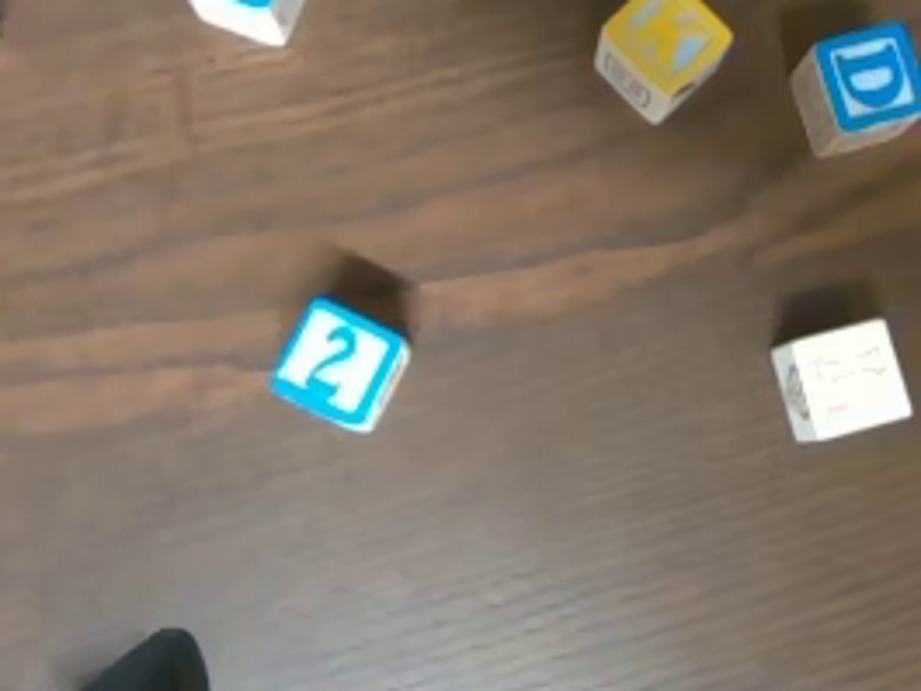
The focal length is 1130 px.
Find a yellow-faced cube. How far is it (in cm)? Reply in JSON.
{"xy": [662, 50], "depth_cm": 34.6}
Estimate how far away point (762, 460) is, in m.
0.36
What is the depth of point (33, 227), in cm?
35.5
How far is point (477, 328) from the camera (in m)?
0.36
